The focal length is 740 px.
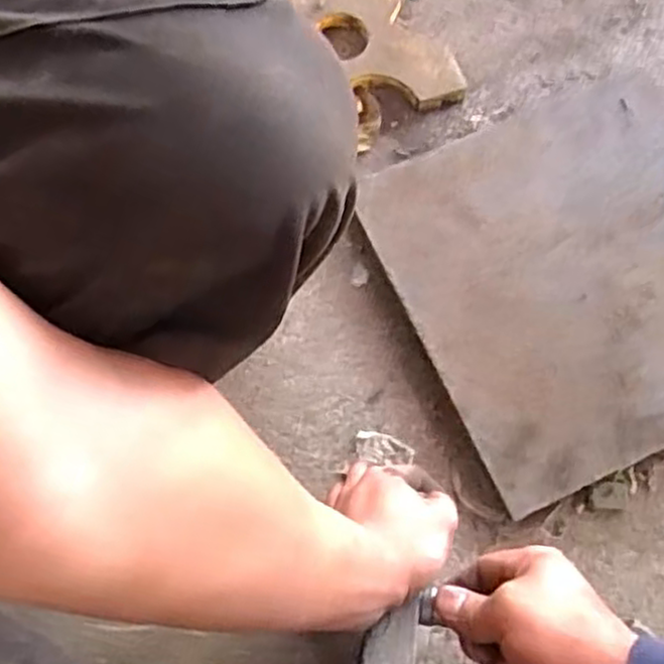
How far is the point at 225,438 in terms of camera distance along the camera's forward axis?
271 millimetres

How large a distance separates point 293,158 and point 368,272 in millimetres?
417

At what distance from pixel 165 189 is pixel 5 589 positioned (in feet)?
0.417

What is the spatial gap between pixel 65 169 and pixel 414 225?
17.47 inches

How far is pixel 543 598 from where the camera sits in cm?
42.1

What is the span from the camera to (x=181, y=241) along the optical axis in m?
0.212

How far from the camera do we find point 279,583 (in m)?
0.311

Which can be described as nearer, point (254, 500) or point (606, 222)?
point (254, 500)

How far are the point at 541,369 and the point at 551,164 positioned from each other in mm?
179

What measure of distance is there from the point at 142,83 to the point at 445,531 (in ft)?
1.102

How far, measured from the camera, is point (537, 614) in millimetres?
414

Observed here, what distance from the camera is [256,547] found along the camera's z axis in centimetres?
29.0

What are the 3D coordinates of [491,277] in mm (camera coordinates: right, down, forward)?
(131, -45, 606)

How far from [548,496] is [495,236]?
0.209 m

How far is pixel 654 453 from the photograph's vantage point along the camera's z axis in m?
0.586

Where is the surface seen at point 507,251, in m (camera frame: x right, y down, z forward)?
(0.145, -0.067, 0.610)

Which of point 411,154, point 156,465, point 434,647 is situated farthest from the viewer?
point 411,154

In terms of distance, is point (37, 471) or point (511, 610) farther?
point (511, 610)

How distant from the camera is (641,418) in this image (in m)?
0.578

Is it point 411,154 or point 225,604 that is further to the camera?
point 411,154

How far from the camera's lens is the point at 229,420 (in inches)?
10.98

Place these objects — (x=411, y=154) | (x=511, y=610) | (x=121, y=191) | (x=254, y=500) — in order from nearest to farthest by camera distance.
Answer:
1. (x=121, y=191)
2. (x=254, y=500)
3. (x=511, y=610)
4. (x=411, y=154)

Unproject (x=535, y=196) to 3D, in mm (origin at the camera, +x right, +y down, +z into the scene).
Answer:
(173, -115, 621)
